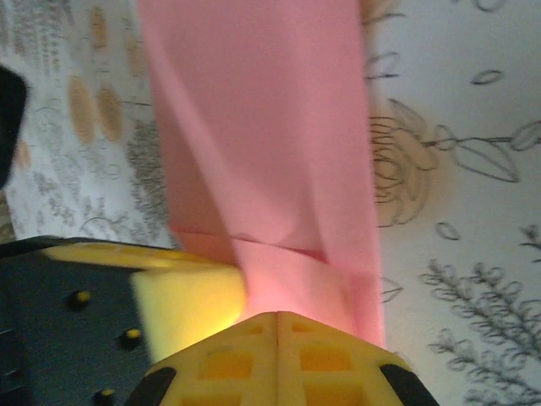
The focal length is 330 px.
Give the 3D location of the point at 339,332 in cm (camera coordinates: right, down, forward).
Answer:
(1.5, 3.0, 7.6)

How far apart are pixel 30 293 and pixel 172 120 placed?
0.244ft

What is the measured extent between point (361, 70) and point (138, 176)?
124 mm

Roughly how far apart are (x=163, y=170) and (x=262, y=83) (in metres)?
0.070

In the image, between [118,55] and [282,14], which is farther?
[118,55]

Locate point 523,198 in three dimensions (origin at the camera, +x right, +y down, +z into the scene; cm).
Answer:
(4.5, -0.1, 5.8)

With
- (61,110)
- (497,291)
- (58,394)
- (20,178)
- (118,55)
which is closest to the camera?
(497,291)

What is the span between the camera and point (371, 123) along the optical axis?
74 mm

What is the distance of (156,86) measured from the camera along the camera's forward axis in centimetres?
13.1

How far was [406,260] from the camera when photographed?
76 millimetres

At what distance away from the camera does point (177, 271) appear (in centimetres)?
9.8

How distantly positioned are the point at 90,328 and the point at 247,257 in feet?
0.165

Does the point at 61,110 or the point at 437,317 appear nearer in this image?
the point at 437,317

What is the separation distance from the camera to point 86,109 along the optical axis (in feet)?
0.615

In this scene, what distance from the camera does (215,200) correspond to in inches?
4.77

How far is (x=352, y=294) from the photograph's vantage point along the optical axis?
87 mm

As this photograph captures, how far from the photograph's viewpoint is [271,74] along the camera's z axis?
90 millimetres
